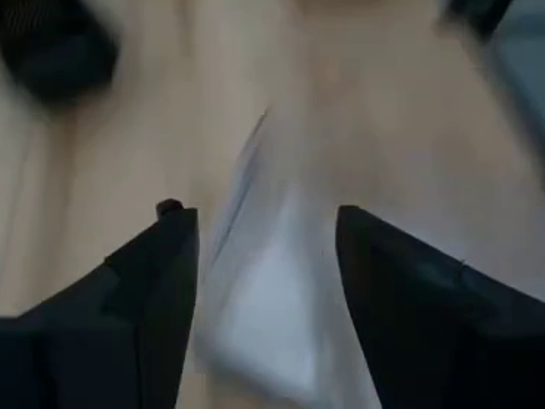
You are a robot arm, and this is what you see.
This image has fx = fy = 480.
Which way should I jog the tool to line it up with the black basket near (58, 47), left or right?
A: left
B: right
A
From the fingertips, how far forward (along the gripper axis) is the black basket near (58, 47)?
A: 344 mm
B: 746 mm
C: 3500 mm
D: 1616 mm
A
